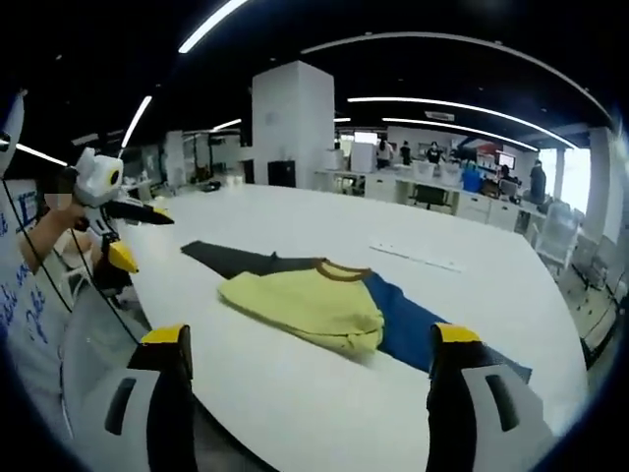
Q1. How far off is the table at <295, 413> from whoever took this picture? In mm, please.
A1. 188 millimetres.

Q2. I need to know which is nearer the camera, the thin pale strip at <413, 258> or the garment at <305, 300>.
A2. The garment.

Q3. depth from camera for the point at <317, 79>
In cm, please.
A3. 267.1 centimetres.

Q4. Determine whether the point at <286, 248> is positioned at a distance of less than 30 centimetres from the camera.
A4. No.

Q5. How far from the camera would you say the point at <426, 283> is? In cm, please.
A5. 43.0 centimetres.

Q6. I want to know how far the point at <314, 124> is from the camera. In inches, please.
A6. 114.7 inches.

